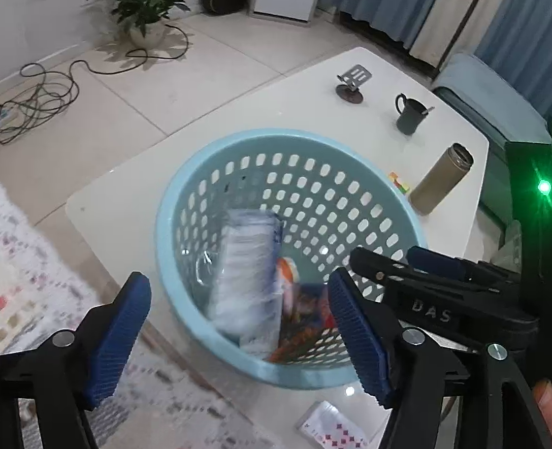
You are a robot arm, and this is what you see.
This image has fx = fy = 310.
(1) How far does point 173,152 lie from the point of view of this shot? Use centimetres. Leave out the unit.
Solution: 59.7
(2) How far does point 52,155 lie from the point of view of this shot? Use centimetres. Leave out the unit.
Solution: 94.6
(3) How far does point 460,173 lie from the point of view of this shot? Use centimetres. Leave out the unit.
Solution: 57.1
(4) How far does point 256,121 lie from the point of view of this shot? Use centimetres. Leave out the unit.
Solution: 71.3
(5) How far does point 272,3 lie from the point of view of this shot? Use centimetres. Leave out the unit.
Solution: 185.9
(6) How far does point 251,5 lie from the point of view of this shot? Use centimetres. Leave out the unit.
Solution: 187.6
